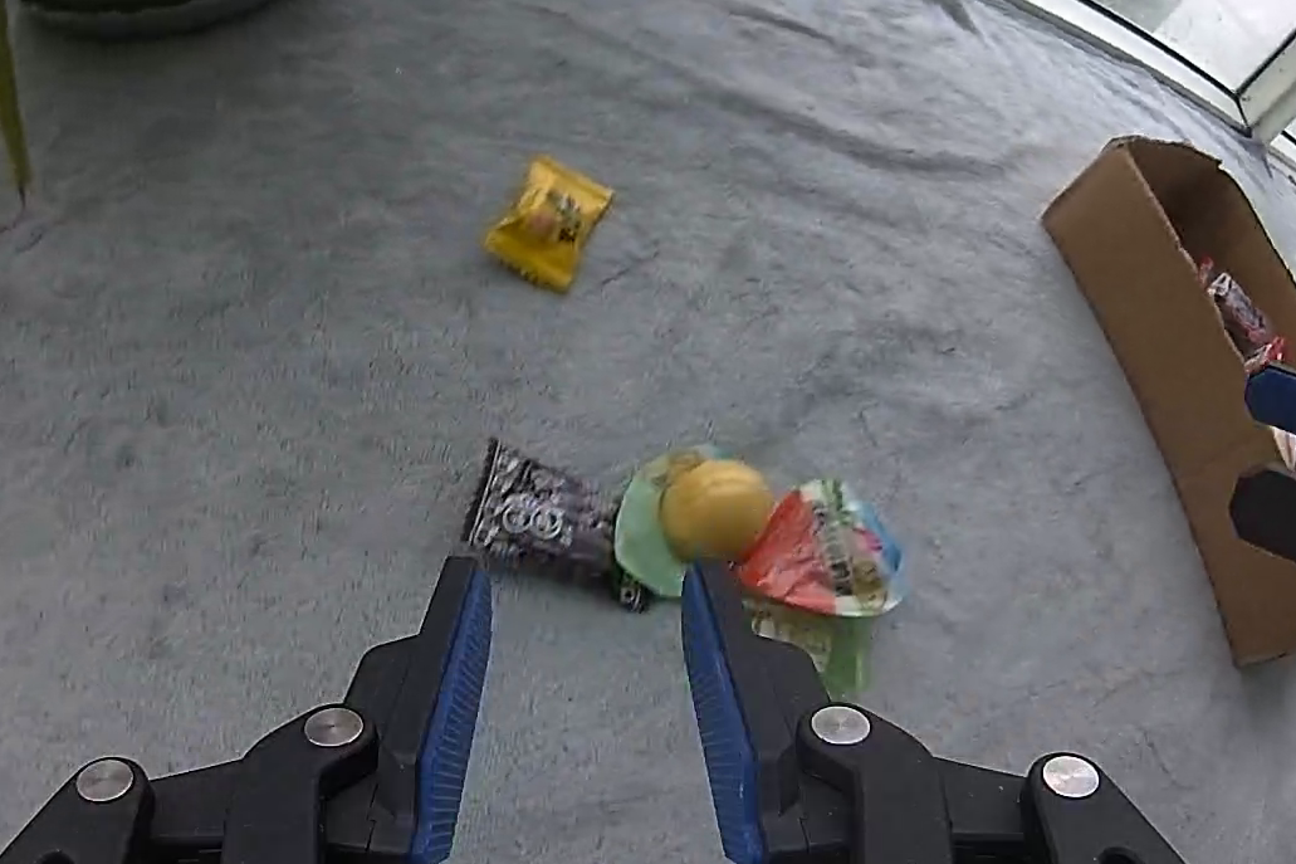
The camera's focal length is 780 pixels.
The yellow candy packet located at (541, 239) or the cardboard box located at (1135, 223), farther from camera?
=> cardboard box
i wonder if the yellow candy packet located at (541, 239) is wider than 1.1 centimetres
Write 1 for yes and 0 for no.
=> 1
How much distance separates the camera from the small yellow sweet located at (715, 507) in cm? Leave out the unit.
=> 19.3
